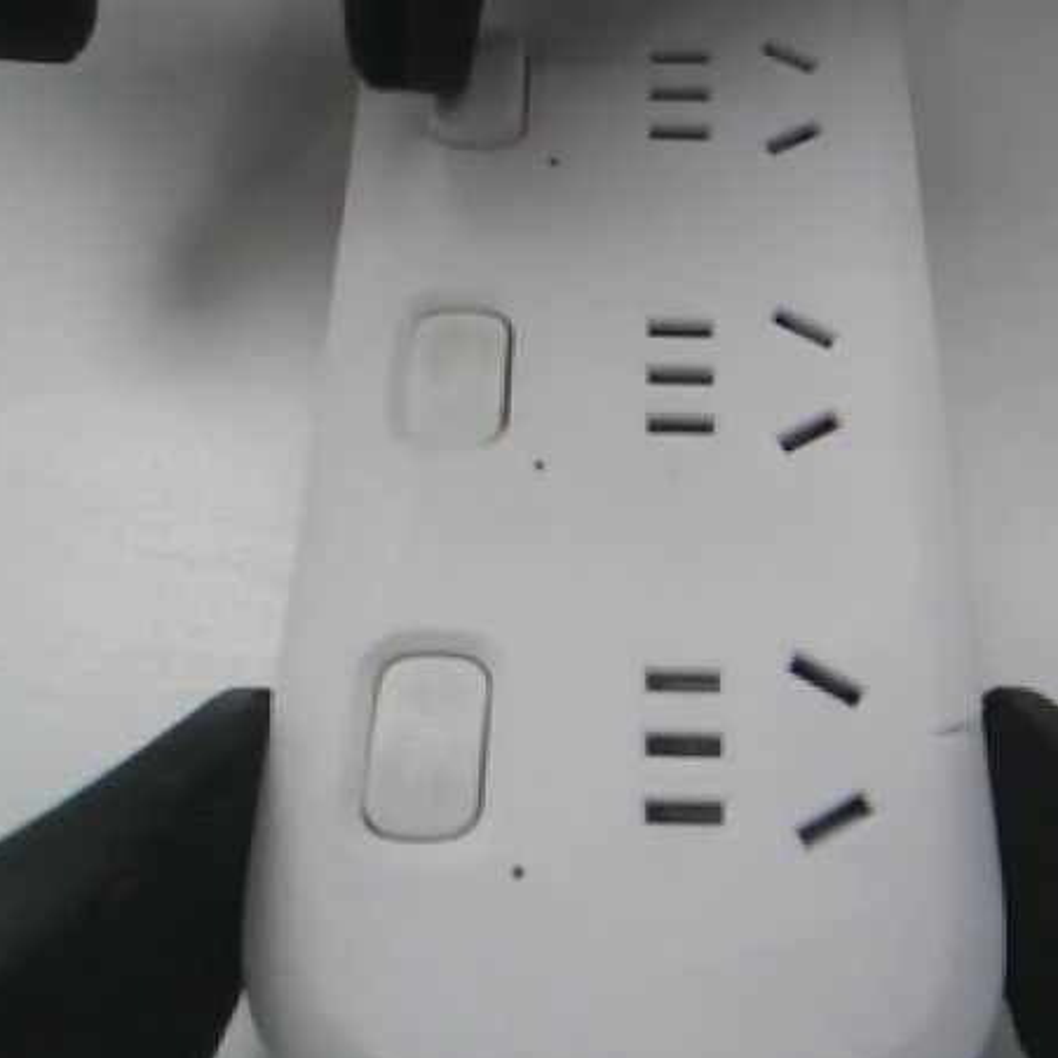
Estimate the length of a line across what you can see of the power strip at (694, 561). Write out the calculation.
Physical span ≈ 6.9 cm
Endpoints: (296, 561), (958, 561)
Apparent span = 958 - 296 = 662 px
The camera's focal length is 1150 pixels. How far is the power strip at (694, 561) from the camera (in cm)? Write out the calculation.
Depth = focal length * physical span / apparent span = 1150 * 6.9 / 662 = 12.0 cm
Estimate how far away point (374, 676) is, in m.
0.11
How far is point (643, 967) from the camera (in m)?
0.10
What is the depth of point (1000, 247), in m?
0.17
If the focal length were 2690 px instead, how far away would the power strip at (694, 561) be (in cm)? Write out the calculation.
Depth = focal length * physical span / apparent span = 2690 * 6.9 / 662 = 28.0 cm
